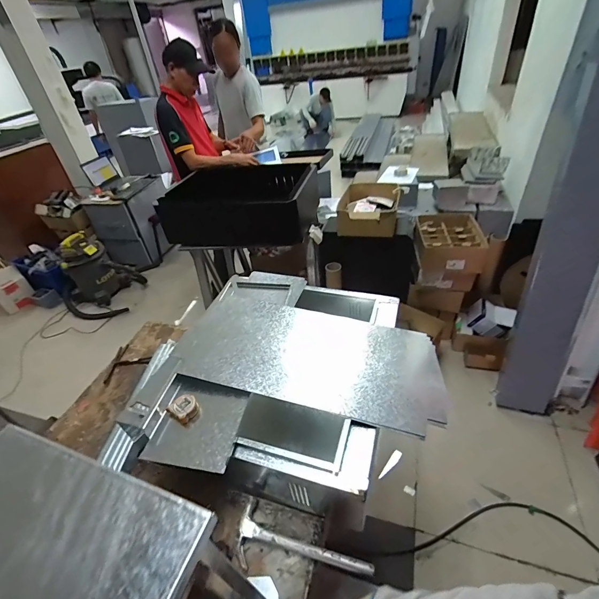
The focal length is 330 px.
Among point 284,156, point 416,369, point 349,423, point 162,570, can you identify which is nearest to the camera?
point 162,570

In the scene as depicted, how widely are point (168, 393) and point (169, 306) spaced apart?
2042 millimetres

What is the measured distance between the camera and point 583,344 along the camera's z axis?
1494mm

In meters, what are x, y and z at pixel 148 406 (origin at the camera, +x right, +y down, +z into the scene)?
(-0.370, 0.262, 0.808)

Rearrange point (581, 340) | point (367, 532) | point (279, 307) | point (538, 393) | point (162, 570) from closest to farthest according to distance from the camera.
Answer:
point (162, 570) → point (279, 307) → point (367, 532) → point (581, 340) → point (538, 393)

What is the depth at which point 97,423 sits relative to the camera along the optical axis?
1.052 meters

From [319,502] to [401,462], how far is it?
2.850 ft

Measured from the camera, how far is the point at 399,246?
171.4 cm

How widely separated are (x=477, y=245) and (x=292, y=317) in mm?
1201

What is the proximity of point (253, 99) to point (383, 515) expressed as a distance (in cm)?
250.3

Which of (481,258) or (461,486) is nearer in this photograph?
(461,486)

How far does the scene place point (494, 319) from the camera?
184.8cm

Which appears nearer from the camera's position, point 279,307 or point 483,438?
point 279,307

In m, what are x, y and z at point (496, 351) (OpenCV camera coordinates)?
(1.043, 0.276, 1.748)

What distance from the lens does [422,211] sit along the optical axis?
7.015 feet

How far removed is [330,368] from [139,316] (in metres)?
2.216

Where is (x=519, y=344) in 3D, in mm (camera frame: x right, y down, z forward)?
(1113, 229, 1671)

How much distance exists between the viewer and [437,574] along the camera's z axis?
48.29 inches

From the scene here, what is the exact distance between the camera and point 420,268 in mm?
1757

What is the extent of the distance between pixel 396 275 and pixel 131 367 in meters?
1.353

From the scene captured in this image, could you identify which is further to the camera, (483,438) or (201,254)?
(201,254)

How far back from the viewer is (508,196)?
6.718ft

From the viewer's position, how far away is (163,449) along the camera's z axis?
721 mm
